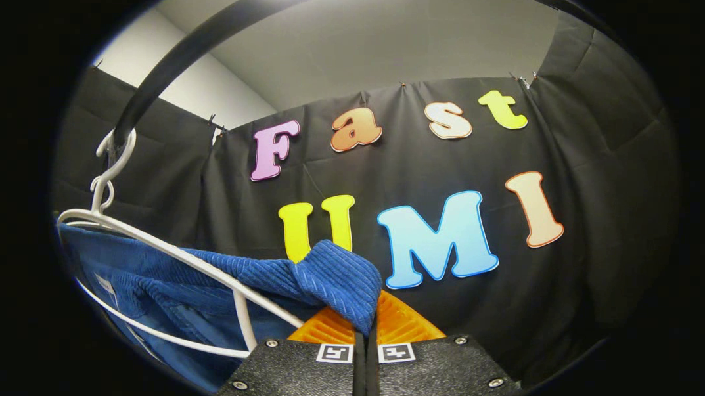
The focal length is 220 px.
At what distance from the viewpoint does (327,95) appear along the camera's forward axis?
99.96 inches

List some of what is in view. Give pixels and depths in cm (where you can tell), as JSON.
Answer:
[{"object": "rail", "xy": [220, 22]}, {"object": "white hanger", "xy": [173, 251]}, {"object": "blue garment", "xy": [330, 278], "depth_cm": 12.1}]

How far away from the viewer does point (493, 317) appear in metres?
0.40

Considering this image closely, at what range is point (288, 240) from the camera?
73.2cm

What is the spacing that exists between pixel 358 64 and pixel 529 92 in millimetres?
1986

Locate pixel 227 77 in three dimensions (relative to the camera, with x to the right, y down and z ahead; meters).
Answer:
(-1.574, -1.637, 1.821)

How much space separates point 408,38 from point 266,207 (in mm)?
2290

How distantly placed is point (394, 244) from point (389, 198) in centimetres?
17.2

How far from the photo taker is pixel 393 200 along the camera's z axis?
2.195ft

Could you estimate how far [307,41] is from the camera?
5.098 ft

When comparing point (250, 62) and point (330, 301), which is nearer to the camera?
point (330, 301)

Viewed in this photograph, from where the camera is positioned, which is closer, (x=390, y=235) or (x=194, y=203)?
(x=390, y=235)

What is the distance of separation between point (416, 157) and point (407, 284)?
474 millimetres

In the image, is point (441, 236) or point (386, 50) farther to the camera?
point (386, 50)

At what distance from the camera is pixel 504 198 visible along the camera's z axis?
1.771 ft

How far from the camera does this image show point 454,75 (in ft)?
6.75

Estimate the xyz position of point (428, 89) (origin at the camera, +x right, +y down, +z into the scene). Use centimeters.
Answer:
(34.7, -57.6, 81.7)

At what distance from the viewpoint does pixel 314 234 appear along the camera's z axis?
0.71 metres
